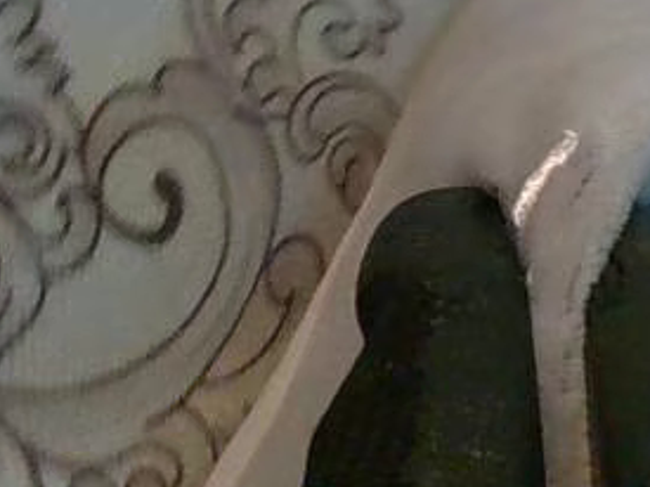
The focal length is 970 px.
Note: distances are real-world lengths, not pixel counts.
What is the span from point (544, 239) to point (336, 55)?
0.132m

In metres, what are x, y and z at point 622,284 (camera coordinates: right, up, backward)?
(0.023, -0.003, -0.072)

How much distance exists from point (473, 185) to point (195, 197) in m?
0.099

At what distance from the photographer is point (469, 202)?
8.5 centimetres

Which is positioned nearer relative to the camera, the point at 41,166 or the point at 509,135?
the point at 509,135

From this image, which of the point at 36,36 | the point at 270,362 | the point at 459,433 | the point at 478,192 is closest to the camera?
the point at 459,433

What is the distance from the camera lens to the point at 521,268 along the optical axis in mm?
77

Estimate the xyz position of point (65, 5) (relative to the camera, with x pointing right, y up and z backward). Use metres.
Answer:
(-0.043, 0.040, -0.165)

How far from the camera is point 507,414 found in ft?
0.212

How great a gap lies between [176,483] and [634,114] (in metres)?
0.120

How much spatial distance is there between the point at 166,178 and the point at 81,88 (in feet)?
0.070

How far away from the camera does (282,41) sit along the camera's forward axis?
7.66 inches

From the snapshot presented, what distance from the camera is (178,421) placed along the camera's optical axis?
17.9 centimetres

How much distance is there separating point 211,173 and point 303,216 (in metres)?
0.021

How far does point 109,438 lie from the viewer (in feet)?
0.562

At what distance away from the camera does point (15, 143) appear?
0.526ft

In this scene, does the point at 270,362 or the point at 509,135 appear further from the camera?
the point at 270,362

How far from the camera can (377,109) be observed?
0.206 m

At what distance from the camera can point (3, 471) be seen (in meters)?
0.161

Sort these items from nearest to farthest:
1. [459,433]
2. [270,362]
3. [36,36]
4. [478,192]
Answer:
[459,433]
[478,192]
[36,36]
[270,362]

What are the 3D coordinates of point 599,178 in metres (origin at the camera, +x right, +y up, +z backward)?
(0.023, 0.005, -0.080)
